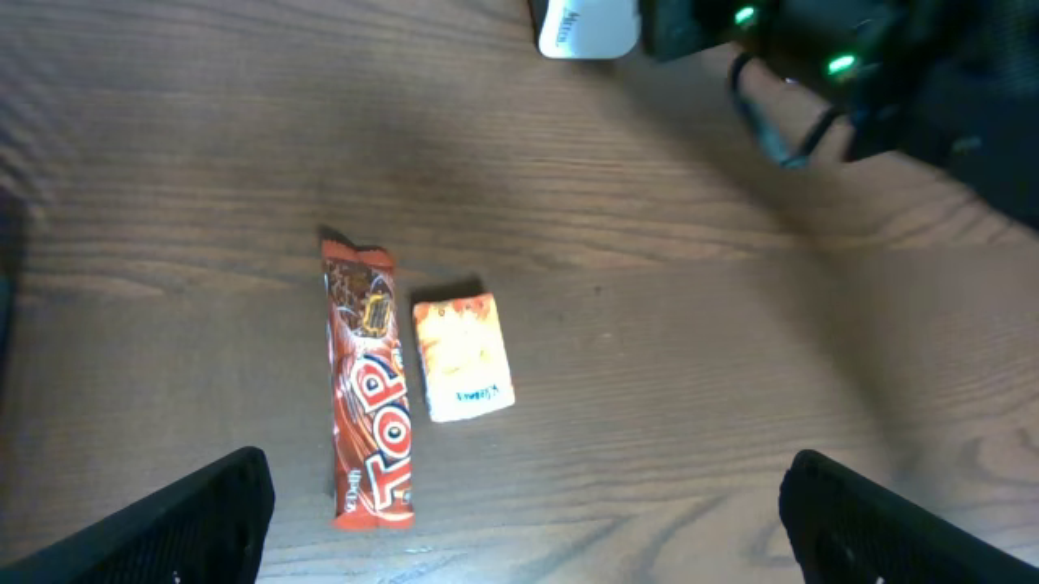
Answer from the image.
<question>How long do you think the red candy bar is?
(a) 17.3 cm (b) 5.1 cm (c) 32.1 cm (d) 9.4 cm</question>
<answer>(a) 17.3 cm</answer>
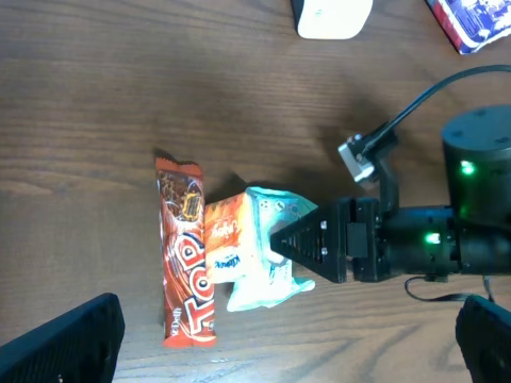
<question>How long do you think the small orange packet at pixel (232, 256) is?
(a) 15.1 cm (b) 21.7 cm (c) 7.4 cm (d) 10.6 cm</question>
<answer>(c) 7.4 cm</answer>
